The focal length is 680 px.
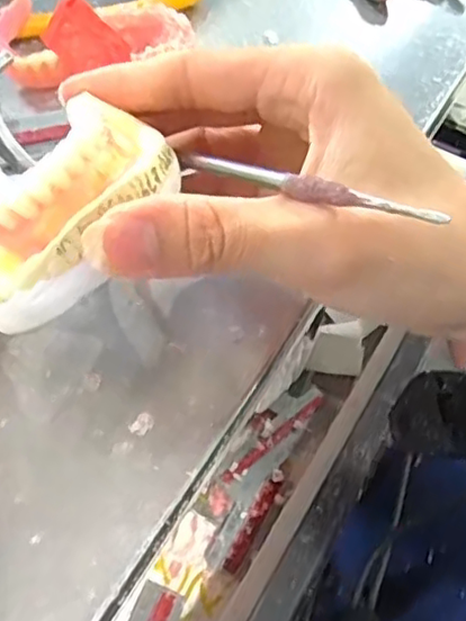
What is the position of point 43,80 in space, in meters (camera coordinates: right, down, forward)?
(-0.085, -0.104, 0.312)

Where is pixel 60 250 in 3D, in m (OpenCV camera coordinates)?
(-0.043, -0.015, 0.172)

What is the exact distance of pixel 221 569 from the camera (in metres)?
0.36

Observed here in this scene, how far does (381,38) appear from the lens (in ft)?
1.15

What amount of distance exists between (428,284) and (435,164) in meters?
0.04

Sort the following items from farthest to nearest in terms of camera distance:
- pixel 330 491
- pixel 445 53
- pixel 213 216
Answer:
pixel 445 53 > pixel 330 491 > pixel 213 216

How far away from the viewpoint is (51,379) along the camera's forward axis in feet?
0.77

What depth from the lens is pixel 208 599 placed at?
356 millimetres

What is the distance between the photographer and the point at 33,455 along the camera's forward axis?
22.1 cm

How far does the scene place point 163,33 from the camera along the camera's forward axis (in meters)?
0.32

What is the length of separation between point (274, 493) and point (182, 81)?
0.810 ft

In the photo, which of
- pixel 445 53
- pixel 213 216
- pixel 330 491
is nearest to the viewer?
pixel 213 216

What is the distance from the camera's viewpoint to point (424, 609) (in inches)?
17.16

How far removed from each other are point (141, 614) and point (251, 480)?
0.288ft

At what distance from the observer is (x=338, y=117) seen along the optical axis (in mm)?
185

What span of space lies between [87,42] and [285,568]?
24.3 cm

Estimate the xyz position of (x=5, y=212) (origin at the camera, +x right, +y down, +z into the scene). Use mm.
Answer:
(-56, -25, 172)

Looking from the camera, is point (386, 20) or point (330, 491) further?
point (386, 20)

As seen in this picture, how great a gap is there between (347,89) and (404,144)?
2.2 cm

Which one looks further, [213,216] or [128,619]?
[128,619]

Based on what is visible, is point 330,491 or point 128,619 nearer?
point 330,491

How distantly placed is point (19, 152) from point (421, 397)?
171 mm

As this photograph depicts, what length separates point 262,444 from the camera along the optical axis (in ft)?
1.27
